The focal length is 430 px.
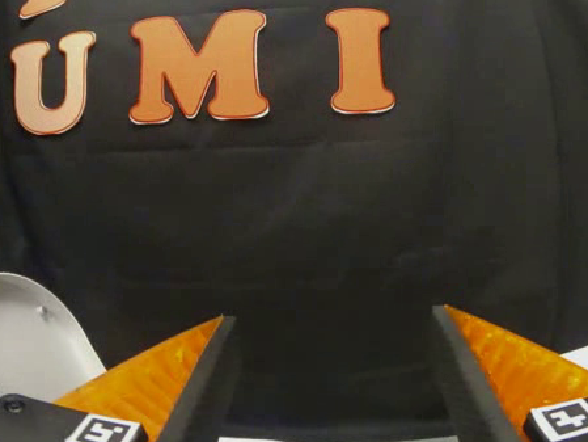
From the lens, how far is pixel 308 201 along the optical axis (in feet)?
3.854

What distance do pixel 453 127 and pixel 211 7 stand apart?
2.701 feet

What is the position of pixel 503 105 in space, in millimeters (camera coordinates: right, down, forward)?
(611, -368, 1100)

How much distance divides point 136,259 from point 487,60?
49.09 inches

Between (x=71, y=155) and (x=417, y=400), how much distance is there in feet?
4.624

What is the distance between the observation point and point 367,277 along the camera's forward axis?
1203 millimetres

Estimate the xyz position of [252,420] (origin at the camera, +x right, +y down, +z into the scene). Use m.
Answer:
(-0.155, 0.790, 1.320)

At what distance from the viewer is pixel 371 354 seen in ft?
4.088

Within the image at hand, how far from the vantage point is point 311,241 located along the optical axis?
119.2cm

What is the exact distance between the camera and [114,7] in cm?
111.3

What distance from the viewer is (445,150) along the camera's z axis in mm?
1136

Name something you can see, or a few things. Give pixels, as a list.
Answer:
- toilet lid [13, 337]

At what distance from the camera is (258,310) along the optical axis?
1.235 m

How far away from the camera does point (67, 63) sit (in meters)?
1.147

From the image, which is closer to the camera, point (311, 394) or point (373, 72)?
point (373, 72)

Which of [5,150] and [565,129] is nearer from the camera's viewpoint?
[565,129]

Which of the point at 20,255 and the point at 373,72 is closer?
the point at 373,72

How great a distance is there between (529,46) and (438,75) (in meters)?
0.333
